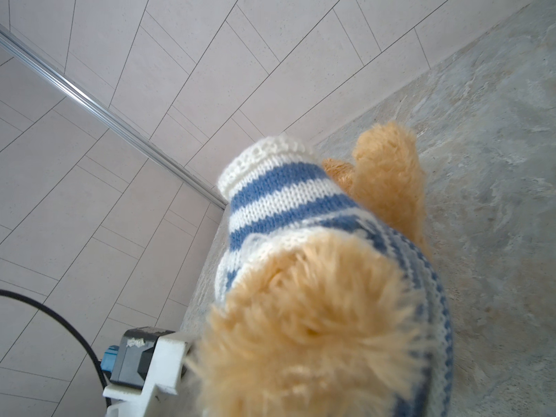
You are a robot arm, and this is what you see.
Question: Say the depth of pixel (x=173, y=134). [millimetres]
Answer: 761 millimetres

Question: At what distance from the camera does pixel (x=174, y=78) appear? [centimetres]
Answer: 62.9 centimetres

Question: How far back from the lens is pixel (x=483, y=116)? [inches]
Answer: 13.3 inches

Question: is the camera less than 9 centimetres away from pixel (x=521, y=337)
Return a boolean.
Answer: false

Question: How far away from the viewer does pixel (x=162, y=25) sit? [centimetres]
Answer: 54.8 centimetres

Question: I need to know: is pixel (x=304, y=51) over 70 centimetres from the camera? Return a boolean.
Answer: false

